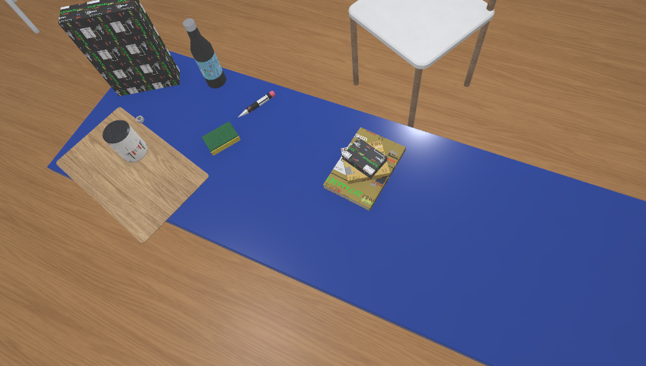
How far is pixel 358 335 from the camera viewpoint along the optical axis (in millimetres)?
1625

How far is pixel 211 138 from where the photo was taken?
3.929ft

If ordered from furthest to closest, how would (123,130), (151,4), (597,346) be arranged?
(151,4) > (123,130) > (597,346)

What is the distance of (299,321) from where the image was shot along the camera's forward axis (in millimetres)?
1670

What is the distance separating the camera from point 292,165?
116.5 cm

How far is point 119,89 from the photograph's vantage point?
4.300ft

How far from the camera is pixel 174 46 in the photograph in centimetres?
240.1

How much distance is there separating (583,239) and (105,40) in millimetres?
1298

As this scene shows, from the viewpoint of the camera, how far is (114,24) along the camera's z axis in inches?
43.45

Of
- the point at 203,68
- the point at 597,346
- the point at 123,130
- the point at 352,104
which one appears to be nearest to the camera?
the point at 597,346

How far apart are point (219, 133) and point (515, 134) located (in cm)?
137.8

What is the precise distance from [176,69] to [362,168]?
682mm

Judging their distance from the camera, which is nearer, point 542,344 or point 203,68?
point 542,344

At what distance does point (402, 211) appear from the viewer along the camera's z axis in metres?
1.075

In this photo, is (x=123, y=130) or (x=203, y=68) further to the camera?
(x=203, y=68)

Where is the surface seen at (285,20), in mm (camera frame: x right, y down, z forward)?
(-211, -906, 2403)

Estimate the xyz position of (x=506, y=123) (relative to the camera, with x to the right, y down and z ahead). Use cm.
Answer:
(84.0, -27.1, 197.1)

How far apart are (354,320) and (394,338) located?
163 mm

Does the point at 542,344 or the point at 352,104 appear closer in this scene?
the point at 542,344

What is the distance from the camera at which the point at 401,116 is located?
2045 mm

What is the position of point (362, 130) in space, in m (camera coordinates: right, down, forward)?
(0.109, -0.145, 1.173)

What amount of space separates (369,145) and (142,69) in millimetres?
705

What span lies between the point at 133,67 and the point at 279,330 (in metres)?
1.067
